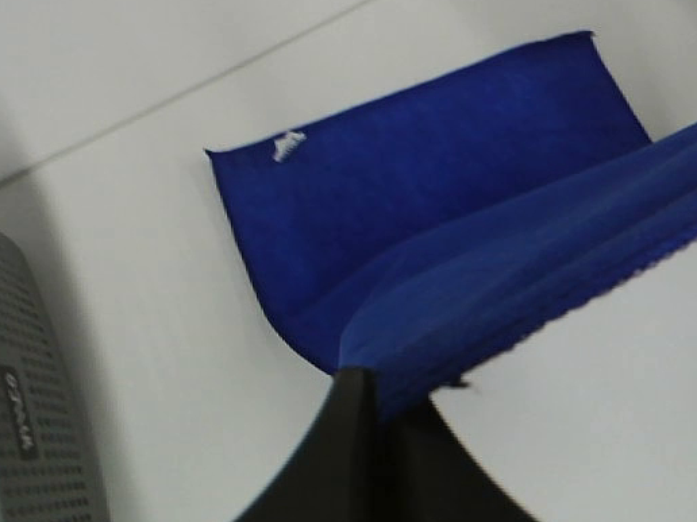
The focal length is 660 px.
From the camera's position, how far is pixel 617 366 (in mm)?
483

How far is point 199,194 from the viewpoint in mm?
487

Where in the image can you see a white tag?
[287,146]

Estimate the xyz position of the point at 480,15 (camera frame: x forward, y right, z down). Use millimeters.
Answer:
(552, 110, -206)

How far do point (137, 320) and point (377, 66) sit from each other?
0.871 feet

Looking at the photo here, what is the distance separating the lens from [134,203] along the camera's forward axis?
0.488 meters

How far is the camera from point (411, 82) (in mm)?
524

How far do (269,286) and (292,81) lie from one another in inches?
6.77

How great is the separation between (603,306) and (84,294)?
1.214ft

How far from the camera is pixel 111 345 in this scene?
1.490 feet

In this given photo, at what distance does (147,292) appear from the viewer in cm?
46.5

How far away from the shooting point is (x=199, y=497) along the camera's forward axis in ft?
1.389

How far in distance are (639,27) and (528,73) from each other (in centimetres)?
11.6

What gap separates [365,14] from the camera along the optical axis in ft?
1.794

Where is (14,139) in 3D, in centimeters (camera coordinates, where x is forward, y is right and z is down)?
(50.8, -24.9, -9.1)
